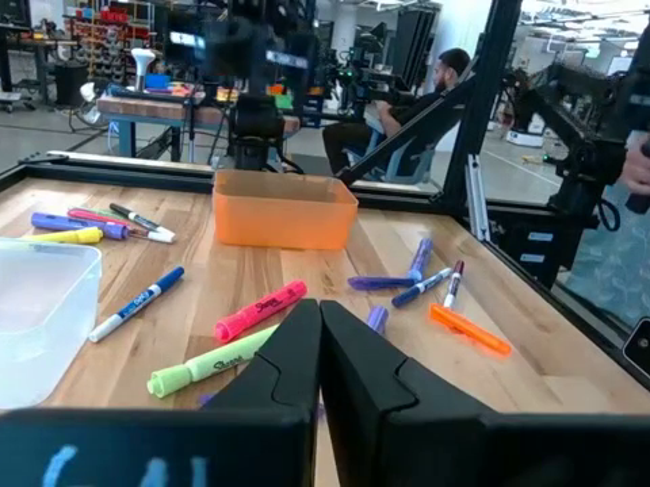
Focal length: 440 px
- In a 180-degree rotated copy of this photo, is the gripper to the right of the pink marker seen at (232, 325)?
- no
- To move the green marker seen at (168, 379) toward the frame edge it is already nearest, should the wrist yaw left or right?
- right
